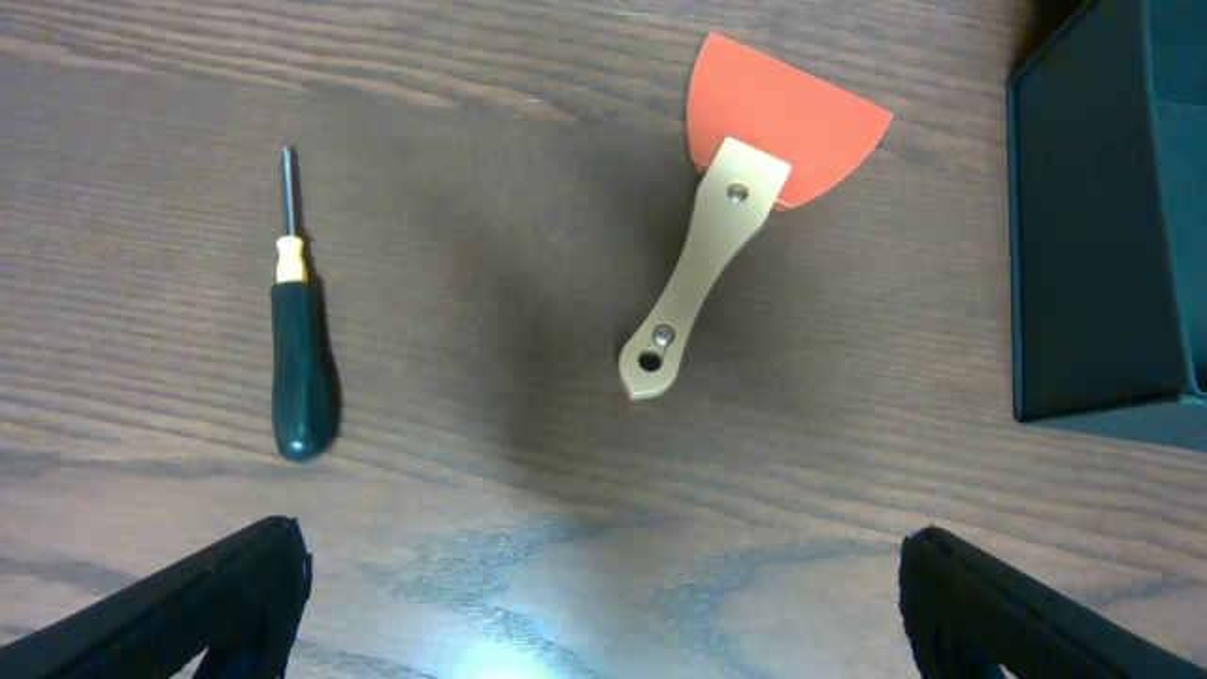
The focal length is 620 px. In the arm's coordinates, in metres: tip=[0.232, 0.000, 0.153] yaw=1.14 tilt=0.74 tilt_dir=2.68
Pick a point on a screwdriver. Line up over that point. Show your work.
Screwdriver: pixel (304, 397)
Spot straight below the gripper: (593, 531)
Error right in the picture: about -0.119 m
Error up in the picture: about 0.052 m
Picture right, in the arm's axes = (cos(yaw), sin(yaw)) = (cos(1.14), sin(1.14)) = (0.418, 0.909)
Picture up, in the arm's axes = (-sin(yaw), cos(yaw)) = (-0.909, 0.418)
Move = error right * picture right + error up * picture up = -0.119 * (0.418, 0.909) + 0.052 * (-0.909, 0.418) = (-0.097, -0.086) m
New position = tip + move = (0.232, 0.000) + (-0.097, -0.086) = (0.135, -0.086) m
Length of the move = sqrt((-0.097)^2 + (-0.086)^2) = 0.130 m
Lined up already (within 0.02 m)? 0.130 >= 0.02, so no
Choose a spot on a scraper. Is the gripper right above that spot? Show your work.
Scraper: pixel (785, 132)
Spot straight below the gripper: (593, 531)
Error right in the picture: about 0.089 m
Error up in the picture: about 0.182 m
Picture right, in the arm's axes = (cos(yaw), sin(yaw)) = (cos(1.14), sin(1.14)) = (0.418, 0.909)
Picture up, in the arm's axes = (-sin(yaw), cos(yaw)) = (-0.909, 0.418)
Move = error right * picture right + error up * picture up = 0.089 * (0.418, 0.909) + 0.182 * (-0.909, 0.418) = (-0.128, 0.157) m
New position = tip + move = (0.232, 0.000) + (-0.128, 0.157) = (0.104, 0.157) m
Length of the move = sqrt((-0.128)^2 + 0.157^2) = 0.203 m
Lined up (within 0.02 m)? 0.203 >= 0.02, so no
